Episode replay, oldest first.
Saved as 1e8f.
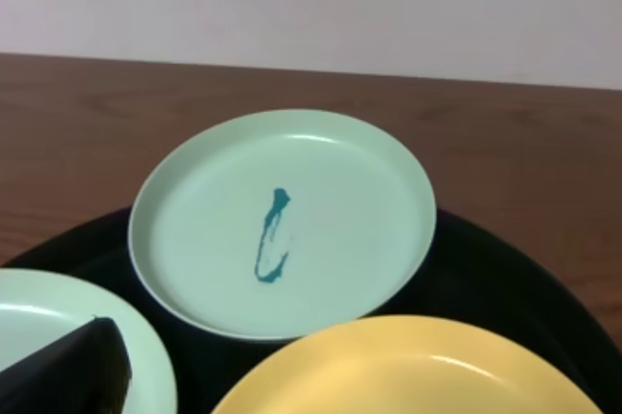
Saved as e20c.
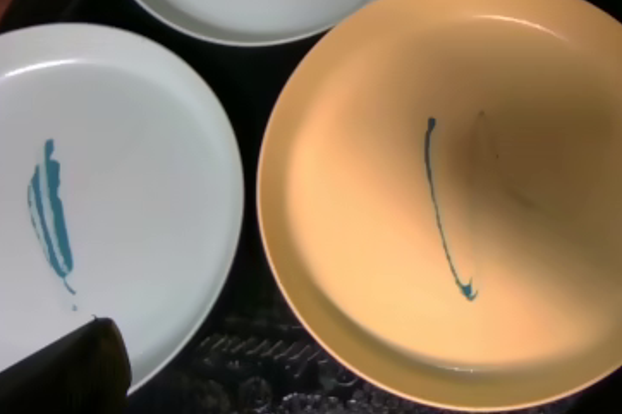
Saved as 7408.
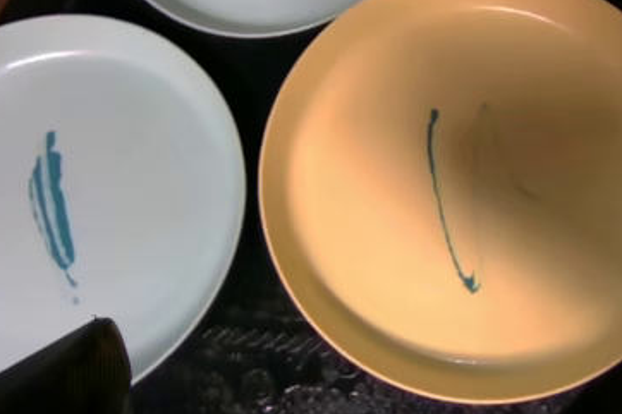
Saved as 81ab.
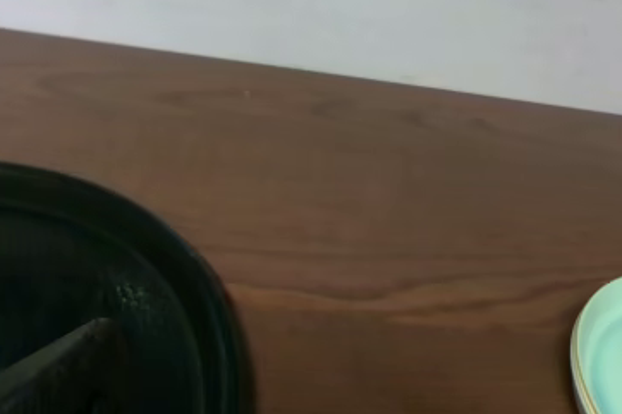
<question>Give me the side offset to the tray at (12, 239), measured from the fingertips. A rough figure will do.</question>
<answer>left: 21 cm</answer>
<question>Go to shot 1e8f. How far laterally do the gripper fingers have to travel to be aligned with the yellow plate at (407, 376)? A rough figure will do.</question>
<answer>right: 1 cm</answer>
